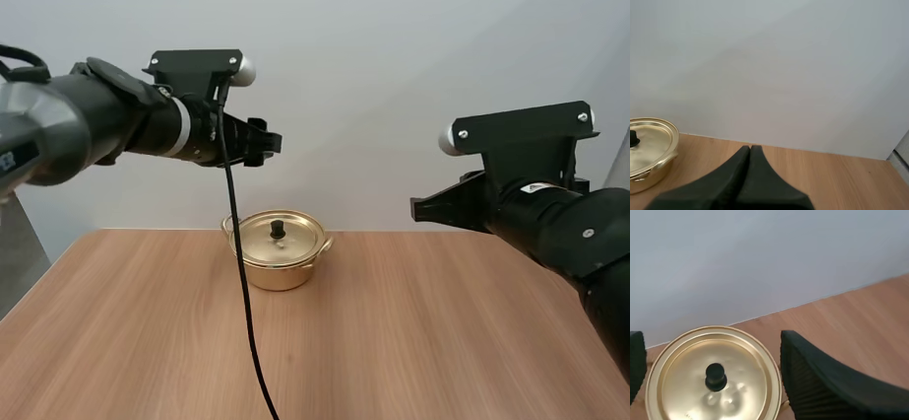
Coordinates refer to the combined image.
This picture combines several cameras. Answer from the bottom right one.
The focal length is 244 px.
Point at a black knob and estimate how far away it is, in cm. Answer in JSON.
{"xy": [715, 376], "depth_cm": 28.8}
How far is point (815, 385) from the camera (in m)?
0.076
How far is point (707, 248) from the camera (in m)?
0.323
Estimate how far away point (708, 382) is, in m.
0.295
